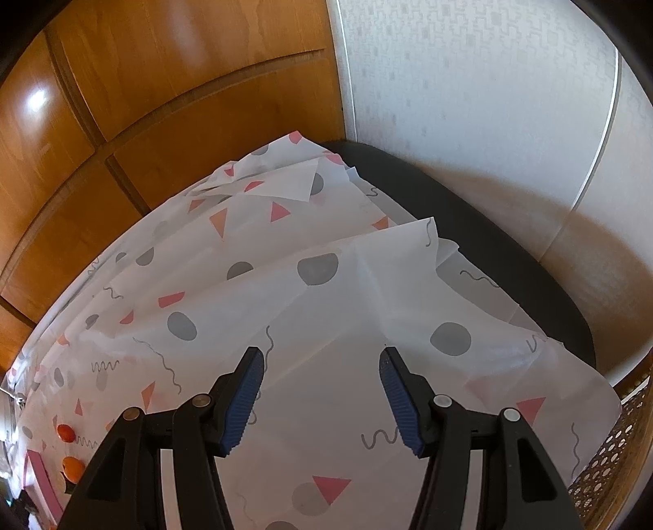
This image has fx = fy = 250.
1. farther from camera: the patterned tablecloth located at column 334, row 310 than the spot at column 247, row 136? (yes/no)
no
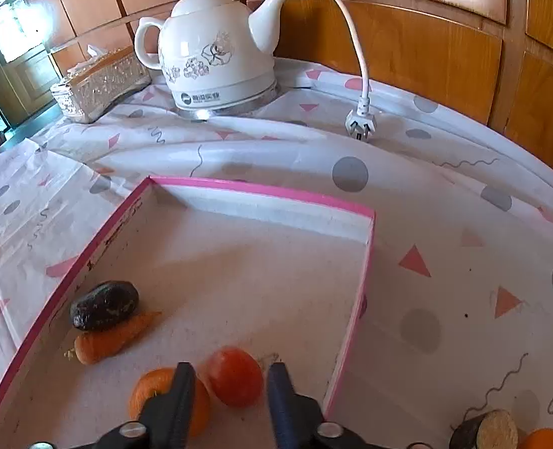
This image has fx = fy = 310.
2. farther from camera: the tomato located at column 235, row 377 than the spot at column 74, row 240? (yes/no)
no
